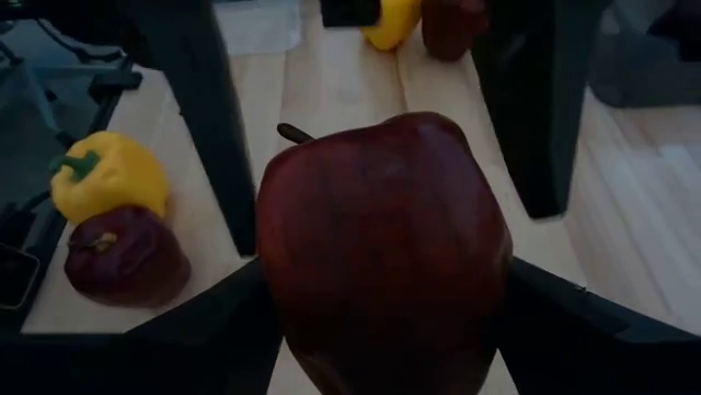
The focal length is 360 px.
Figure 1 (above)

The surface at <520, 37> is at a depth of 10.3 cm.
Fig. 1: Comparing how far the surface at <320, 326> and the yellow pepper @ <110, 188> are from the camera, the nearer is the surface at <320, 326>.
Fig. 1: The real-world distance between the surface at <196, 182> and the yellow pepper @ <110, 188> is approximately 9.0 cm.
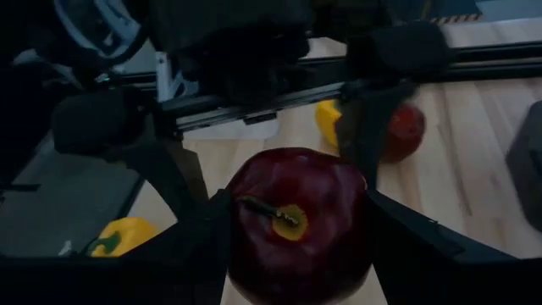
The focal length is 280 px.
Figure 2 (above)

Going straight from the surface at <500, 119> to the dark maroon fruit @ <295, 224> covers 46.4 cm.
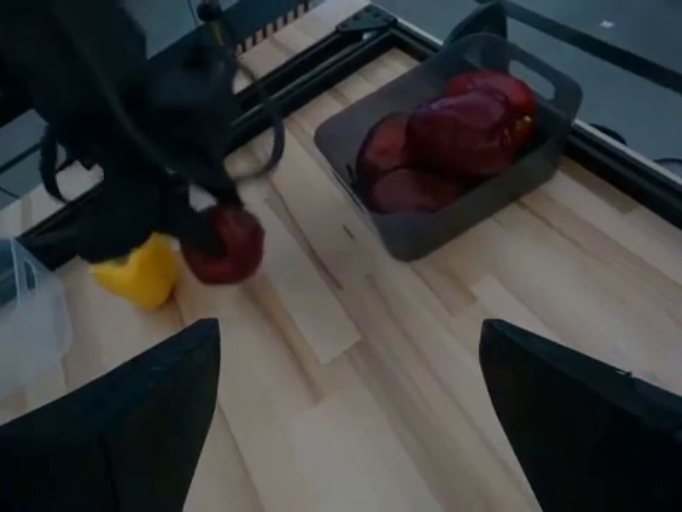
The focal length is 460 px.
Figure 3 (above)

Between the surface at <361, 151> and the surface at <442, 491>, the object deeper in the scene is the surface at <361, 151>.
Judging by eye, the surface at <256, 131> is 57.6 cm from the camera.
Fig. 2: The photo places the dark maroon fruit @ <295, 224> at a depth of 9.2 cm.
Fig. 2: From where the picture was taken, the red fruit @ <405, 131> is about 33.6 cm away.
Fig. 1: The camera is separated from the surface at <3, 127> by 159.7 cm.
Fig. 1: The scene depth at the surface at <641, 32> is 31.1 cm.
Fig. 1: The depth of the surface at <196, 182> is 34.4 cm.
